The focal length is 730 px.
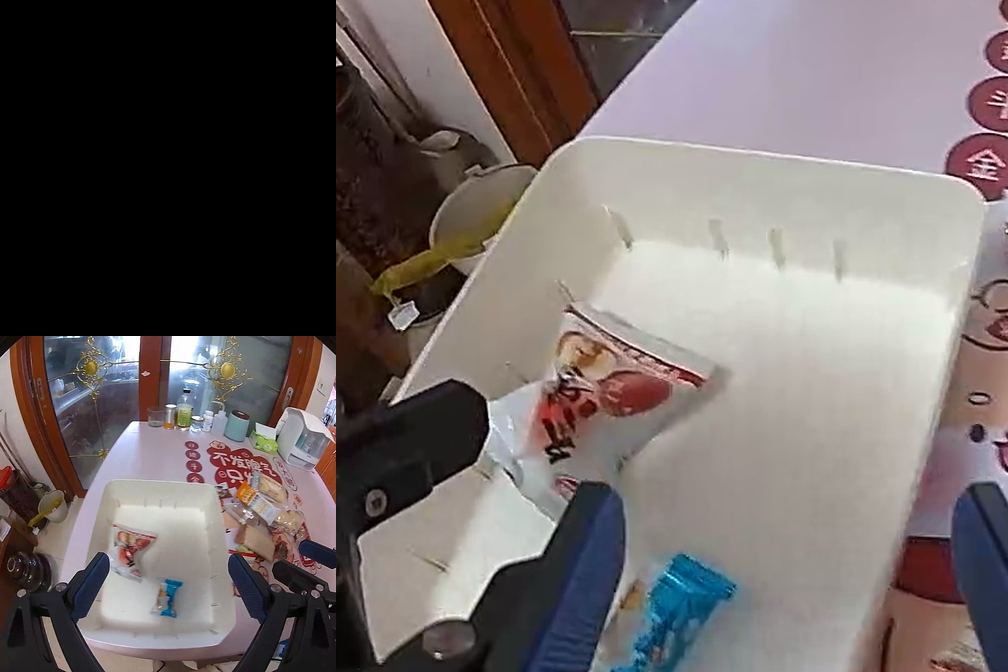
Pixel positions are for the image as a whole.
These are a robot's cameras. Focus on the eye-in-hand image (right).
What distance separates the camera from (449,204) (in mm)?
1475

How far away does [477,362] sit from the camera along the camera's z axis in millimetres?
382

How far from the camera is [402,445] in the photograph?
0.408 ft

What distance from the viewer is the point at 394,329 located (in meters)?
1.457

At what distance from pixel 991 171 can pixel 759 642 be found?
1.031ft

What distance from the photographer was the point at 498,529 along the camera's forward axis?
0.382 metres

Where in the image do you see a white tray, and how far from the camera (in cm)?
(786, 193), 37.2 cm

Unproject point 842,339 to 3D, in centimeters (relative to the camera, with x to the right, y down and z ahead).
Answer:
(9.1, 0.2, 38.3)

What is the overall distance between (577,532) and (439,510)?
29.6 cm

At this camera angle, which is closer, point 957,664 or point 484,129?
point 957,664

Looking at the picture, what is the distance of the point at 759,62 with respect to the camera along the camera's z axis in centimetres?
54.9

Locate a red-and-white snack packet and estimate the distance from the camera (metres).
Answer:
(626, 382), 0.367 metres

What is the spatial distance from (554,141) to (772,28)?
918 mm

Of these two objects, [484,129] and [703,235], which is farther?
[484,129]

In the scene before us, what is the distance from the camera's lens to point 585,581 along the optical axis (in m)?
0.100

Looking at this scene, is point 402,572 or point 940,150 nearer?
point 402,572

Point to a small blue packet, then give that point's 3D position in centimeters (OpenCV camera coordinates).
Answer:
(673, 631), at (-0.2, 13.1, 30.5)

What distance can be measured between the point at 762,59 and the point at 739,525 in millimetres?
377

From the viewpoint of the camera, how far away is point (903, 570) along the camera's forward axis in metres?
0.309

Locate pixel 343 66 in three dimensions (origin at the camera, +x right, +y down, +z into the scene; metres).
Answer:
(-0.651, -0.503, 1.235)
